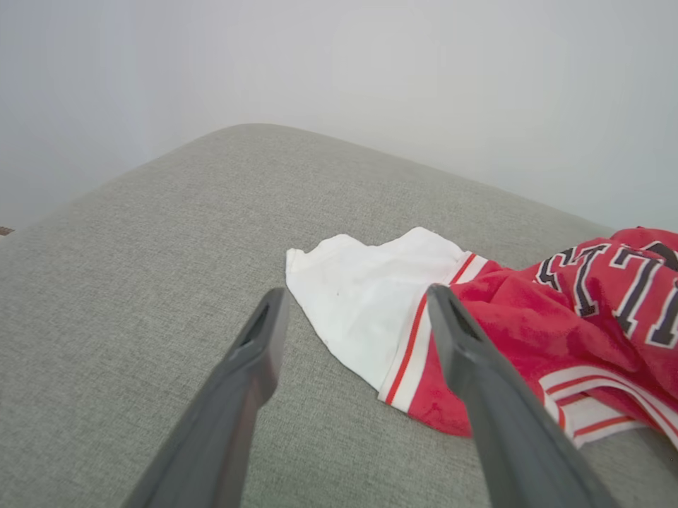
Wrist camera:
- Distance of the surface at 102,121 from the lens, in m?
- 0.708 m
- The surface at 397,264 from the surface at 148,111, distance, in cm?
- 69.6 cm
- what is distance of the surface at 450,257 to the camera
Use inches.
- 10.7 in
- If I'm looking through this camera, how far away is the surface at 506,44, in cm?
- 46.1 cm
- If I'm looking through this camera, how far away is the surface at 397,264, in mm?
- 252 mm
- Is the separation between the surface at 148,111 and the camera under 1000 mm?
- Yes
